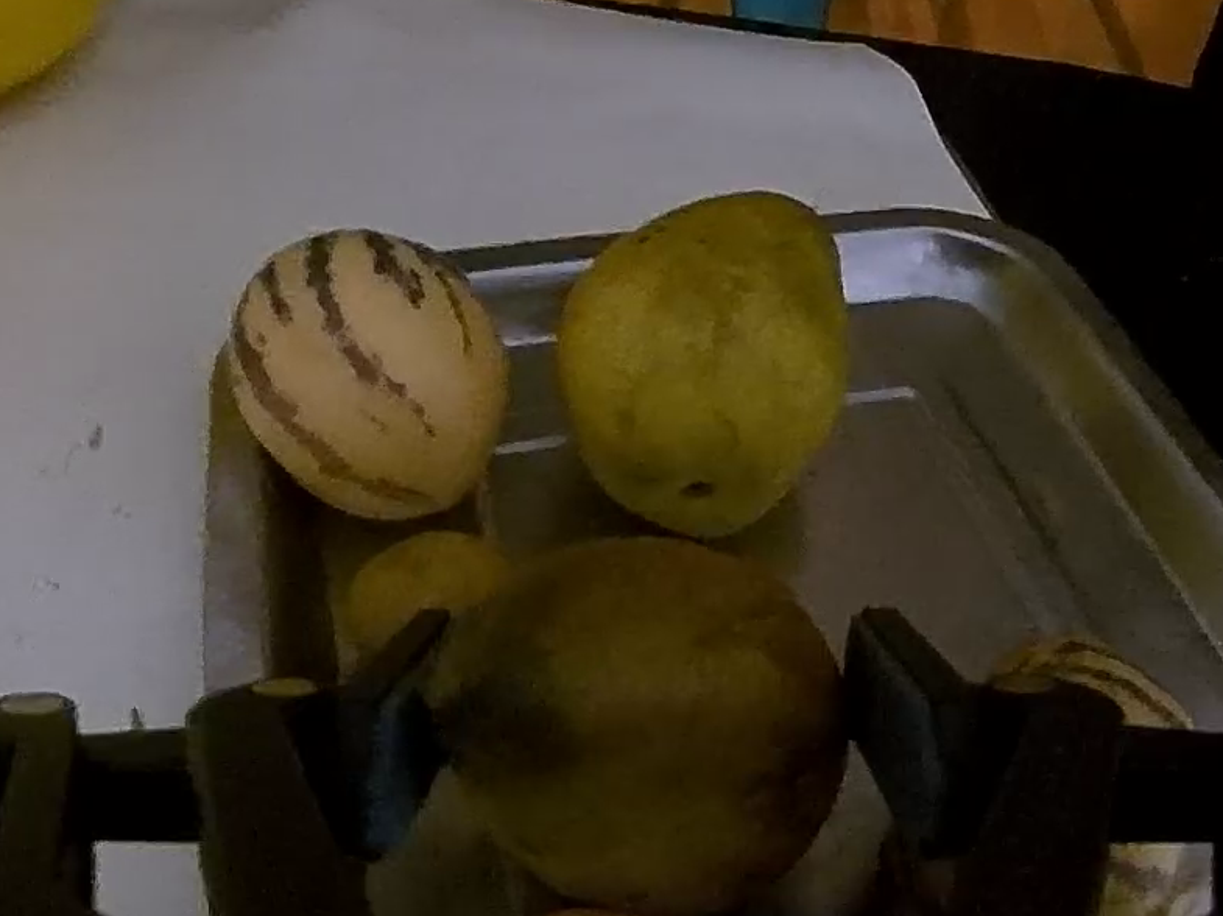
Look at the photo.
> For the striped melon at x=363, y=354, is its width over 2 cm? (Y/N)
Y
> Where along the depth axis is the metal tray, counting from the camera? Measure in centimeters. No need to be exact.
approx. 24 cm
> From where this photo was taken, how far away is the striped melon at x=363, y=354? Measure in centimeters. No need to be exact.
approx. 19 cm
